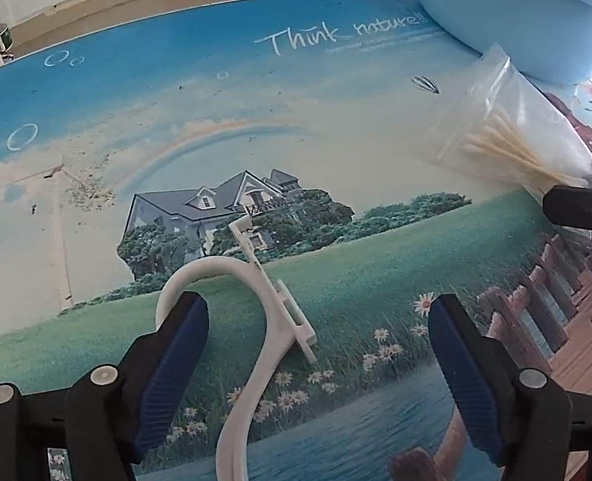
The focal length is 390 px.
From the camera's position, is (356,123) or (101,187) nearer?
(101,187)

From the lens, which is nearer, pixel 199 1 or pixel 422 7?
pixel 422 7

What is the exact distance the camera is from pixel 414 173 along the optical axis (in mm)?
172

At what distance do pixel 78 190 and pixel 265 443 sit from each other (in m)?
0.13

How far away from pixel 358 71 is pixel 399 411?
0.612ft

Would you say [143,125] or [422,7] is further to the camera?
[422,7]

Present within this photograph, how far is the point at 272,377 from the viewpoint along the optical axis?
0.12m

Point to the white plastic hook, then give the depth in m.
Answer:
[252, 380], 0.119 m

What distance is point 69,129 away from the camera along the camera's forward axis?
17.3 centimetres

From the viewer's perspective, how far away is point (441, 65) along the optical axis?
0.23m

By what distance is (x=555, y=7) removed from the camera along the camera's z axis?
164mm

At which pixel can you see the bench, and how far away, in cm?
(190, 155), 16.9 cm

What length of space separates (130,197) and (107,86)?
0.09 meters

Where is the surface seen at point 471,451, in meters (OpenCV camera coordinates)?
(0.059, 0.075, 0.109)

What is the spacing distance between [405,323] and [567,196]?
0.09 meters

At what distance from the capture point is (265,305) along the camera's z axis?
131mm

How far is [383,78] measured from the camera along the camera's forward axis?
0.21 metres

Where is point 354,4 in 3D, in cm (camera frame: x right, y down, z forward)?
(4.6, -19.2, 26.9)

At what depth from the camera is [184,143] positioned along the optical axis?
6.79 inches
